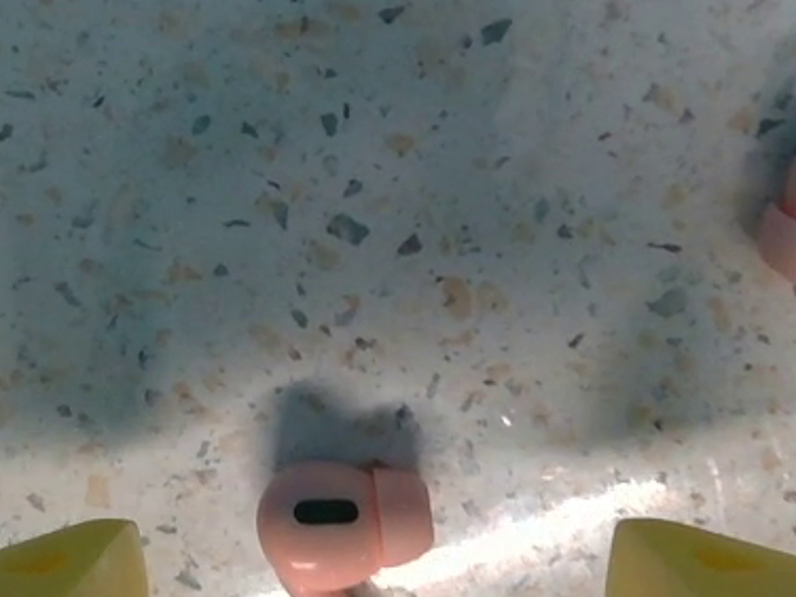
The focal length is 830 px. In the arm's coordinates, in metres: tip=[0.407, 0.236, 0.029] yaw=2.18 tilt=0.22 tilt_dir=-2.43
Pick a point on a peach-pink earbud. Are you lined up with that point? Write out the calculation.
Peach-pink earbud: at (333, 521)
Where the gripper would land: (375, 539)
Offset right in the image ≈ -0.005 m
Offset up in the image ≈ 0.003 m
Image right, in the arm's axes = (cos(yaw), sin(yaw)) = (cos(2.18), sin(2.18)) = (-0.572, 0.820)
Image up, in the arm's axes = (-sin(yaw), cos(yaw)) = (-0.820, -0.572)
Move = offset right × image right + offset up × image up = -0.005 × (-0.572, 0.820) + 0.003 × (-0.820, -0.572) = (0.000, -0.006) m
Goal = tip + move = (0.407, 0.236) + (0.000, -0.006) = (0.407, 0.230) m
Distance to move = √(0.000² + (-0.006)²) = 0.006 m
Lined up (within 0.02 m)? 0.006 < 0.02, so yes
